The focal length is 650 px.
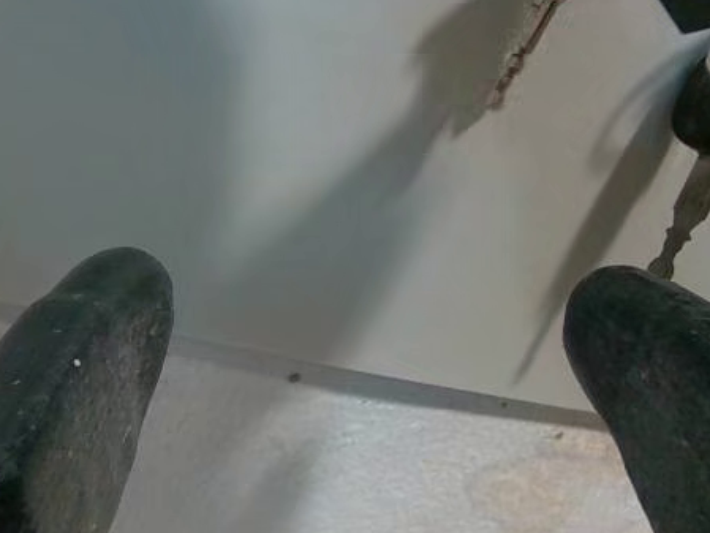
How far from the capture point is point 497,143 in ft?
0.61

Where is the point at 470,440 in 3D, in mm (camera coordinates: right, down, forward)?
(44, 66, 253)

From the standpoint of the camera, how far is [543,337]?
233 mm

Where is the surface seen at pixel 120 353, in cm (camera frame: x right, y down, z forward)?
(-2.8, 1.0, 7.7)

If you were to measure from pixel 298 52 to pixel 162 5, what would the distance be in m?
0.03

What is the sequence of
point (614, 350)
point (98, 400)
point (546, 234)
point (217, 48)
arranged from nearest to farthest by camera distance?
point (98, 400)
point (614, 350)
point (217, 48)
point (546, 234)

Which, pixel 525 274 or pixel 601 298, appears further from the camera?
pixel 525 274

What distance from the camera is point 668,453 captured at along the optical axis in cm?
7.9

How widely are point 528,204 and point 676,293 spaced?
11.7cm

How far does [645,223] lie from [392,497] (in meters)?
0.14

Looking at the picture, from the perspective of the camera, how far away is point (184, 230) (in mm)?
170

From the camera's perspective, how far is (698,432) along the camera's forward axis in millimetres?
73

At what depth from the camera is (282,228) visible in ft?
0.59

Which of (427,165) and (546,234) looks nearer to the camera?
(427,165)

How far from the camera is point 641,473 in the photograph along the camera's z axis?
0.09m

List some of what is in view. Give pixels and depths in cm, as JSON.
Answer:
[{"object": "hanging key", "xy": [546, 2], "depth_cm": 16.9}]

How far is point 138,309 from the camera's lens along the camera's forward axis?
83mm

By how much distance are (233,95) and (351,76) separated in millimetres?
31
